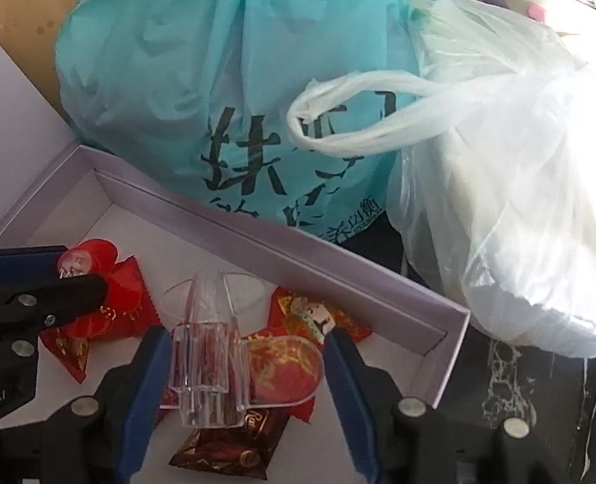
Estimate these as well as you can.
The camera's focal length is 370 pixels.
Of the spot at pixel (0, 377) and the spot at pixel (296, 328), the more distant from the viewpoint is the spot at pixel (296, 328).
Of the spot at pixel (376, 447) and the spot at pixel (30, 119), the more distant from the viewpoint is the spot at pixel (30, 119).
Of the spot at pixel (117, 203) and the spot at pixel (370, 65), the more distant from the viewpoint is the spot at pixel (117, 203).
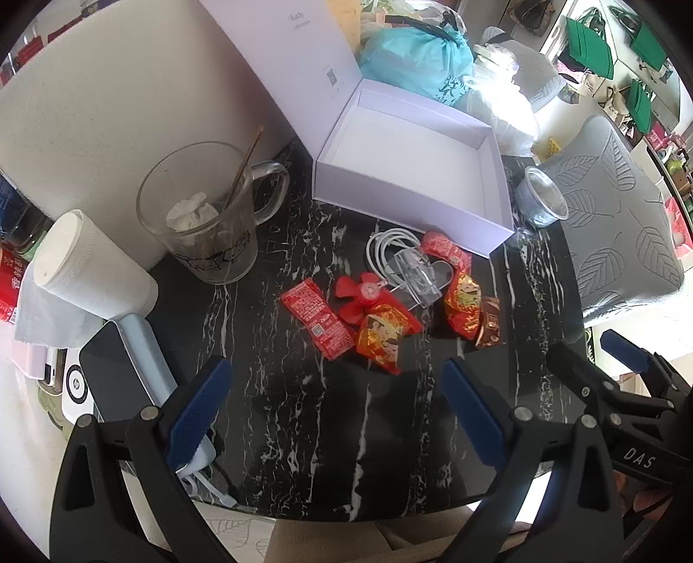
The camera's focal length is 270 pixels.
Of the spot at pixel (422, 137) and the spot at pixel (425, 372), the more distant from the viewpoint is the spot at pixel (422, 137).
Of the spot at pixel (218, 338) and the spot at pixel (408, 91), the more distant from the viewpoint is the spot at pixel (408, 91).
Of the spot at pixel (228, 474) and the spot at pixel (459, 464), the more distant from the viewpoint is the spot at pixel (459, 464).
